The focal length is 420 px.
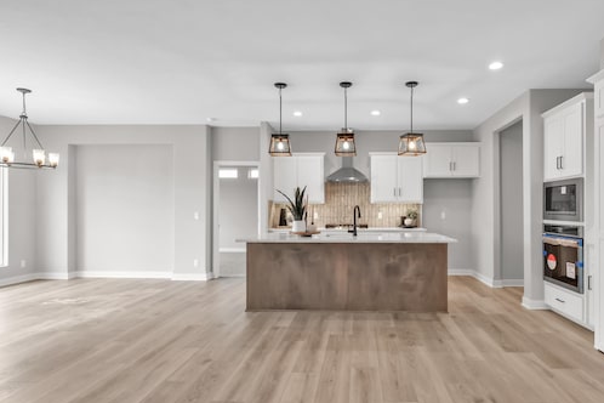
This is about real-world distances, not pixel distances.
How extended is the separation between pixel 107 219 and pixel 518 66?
7.02m

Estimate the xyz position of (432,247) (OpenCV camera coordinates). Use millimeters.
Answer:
(1611, 561, 5066)

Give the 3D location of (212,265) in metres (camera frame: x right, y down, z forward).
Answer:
(-1.59, 1.15, 7.66)

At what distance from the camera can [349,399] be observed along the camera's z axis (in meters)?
2.68

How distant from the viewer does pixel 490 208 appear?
257 inches

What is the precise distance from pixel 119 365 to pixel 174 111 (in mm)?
4195

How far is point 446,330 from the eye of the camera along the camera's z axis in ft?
13.8

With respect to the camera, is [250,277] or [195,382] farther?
[250,277]

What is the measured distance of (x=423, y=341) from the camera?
3.87 meters

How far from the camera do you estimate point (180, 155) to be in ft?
24.7

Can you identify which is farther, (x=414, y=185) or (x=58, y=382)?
(x=414, y=185)

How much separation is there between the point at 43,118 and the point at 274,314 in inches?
207

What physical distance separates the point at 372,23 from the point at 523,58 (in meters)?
1.77

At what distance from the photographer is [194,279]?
7406 millimetres

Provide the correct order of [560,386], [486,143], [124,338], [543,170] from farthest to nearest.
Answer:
[486,143] > [543,170] > [124,338] > [560,386]

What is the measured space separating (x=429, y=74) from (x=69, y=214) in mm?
6545

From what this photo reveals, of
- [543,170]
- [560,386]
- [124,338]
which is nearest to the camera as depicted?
[560,386]

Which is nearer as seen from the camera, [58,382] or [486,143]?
[58,382]

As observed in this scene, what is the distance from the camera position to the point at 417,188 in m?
7.50

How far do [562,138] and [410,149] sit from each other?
5.55ft

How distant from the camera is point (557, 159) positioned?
4655 mm

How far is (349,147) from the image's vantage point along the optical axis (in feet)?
16.5

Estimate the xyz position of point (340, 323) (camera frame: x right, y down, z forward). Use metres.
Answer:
(0.43, 1.34, 4.58)
